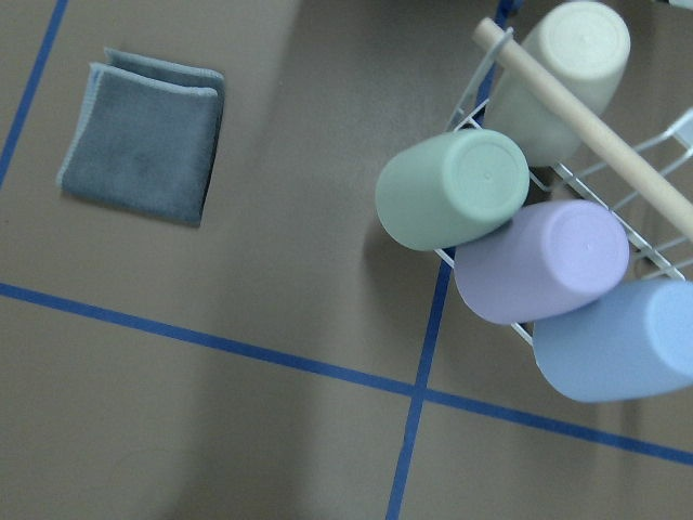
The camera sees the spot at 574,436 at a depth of four hundred fourteen millimetres.
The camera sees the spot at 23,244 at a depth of four hundred thirty-one millimetres.
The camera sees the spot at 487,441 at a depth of four hundred twelve millimetres.
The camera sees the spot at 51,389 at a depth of four hundred fourteen millimetres.
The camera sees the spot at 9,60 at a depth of four hundred fifty-four millimetres.
